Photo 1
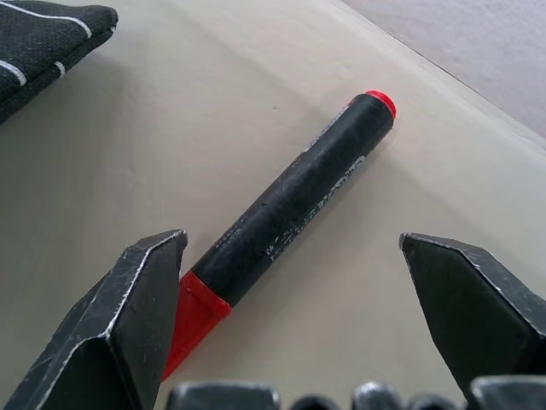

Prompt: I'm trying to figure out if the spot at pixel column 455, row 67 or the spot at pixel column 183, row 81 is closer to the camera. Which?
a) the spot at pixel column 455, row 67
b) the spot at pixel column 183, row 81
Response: b

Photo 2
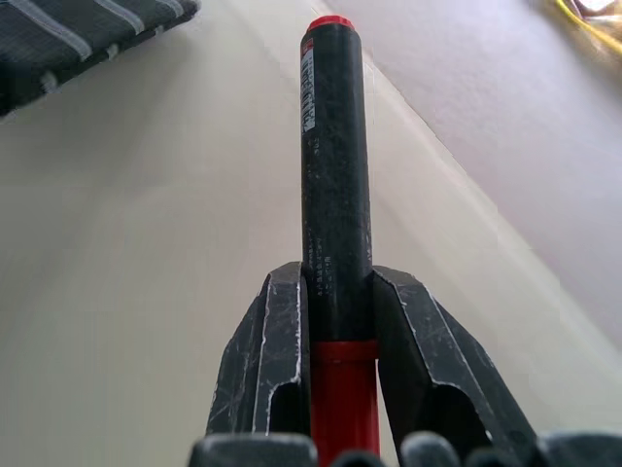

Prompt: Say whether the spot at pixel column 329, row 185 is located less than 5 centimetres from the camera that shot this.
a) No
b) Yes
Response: a

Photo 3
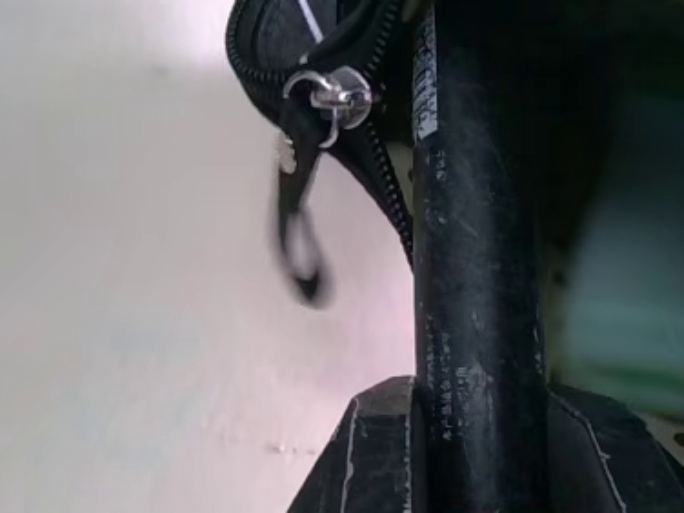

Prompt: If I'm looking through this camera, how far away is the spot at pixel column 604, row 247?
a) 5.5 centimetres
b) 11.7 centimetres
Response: b

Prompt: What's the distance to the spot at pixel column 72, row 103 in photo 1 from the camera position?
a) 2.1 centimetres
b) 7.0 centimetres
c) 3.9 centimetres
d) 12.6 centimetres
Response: d

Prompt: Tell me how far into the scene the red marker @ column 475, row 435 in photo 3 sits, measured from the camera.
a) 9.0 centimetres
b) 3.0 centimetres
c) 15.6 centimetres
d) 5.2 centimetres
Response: a

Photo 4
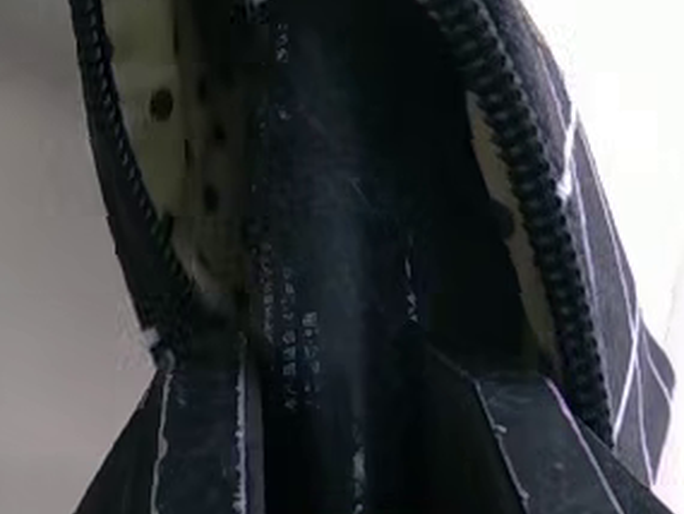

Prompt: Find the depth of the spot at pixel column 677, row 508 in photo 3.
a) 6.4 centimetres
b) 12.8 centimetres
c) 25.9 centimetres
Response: a

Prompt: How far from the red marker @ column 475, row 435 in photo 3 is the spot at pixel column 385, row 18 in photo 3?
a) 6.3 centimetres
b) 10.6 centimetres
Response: a

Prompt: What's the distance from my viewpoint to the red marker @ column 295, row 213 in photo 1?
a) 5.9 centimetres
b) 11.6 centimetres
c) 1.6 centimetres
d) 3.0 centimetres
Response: b

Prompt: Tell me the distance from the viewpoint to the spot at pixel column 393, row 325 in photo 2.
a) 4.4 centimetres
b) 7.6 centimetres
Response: b

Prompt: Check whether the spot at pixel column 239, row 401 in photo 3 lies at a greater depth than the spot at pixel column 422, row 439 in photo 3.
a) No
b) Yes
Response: b

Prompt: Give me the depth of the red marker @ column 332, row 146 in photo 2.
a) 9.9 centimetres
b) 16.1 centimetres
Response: a

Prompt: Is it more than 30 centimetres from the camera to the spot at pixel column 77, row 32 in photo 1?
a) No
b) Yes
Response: a

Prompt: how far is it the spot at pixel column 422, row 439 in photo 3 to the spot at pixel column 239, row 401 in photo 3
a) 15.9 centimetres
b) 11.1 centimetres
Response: b

